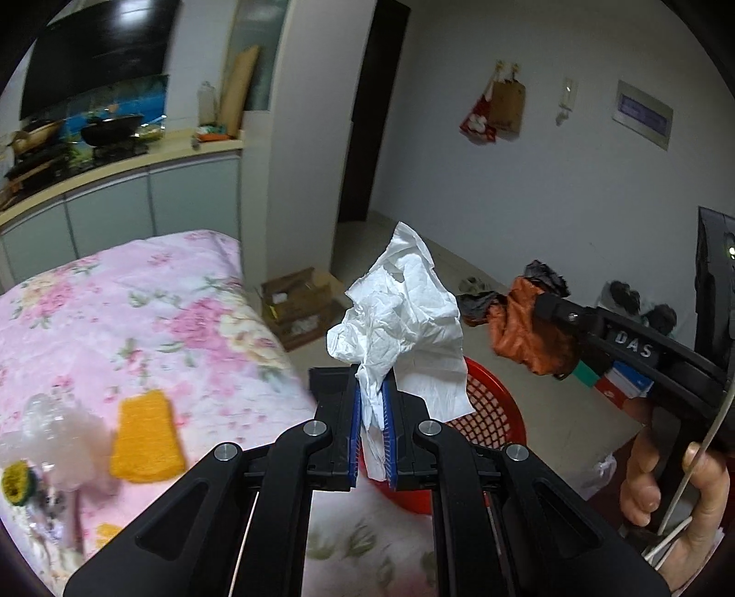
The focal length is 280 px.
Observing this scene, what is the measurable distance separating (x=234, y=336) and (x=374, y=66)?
2210 mm

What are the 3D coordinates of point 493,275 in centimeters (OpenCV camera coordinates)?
(87.6, -21.0, 182.0)

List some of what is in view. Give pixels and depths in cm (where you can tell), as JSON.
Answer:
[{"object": "pink floral cloth", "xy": [138, 294], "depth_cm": 28.5}, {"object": "crumpled white tissue", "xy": [404, 316], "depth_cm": 11.6}, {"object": "red mesh basket", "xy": [491, 409]}, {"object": "yellow foam net", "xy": [141, 436]}]

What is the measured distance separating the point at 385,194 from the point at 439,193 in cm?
53.5

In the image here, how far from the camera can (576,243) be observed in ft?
4.266

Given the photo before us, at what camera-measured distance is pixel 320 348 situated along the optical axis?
3.859 feet

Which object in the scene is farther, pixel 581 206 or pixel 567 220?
pixel 567 220

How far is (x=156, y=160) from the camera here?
70.1cm

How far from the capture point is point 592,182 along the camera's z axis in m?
1.095

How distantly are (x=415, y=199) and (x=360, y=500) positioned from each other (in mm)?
2180

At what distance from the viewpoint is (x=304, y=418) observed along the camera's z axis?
222 millimetres

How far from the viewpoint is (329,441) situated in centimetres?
7.0

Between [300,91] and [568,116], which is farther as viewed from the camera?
[568,116]

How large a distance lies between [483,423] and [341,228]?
2.089m

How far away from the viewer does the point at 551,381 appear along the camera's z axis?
123.6cm

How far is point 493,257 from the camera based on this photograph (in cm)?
177.8

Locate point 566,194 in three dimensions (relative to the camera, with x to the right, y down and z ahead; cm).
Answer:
(116.0, -64.8, 124.8)

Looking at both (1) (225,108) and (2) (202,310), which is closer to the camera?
(2) (202,310)
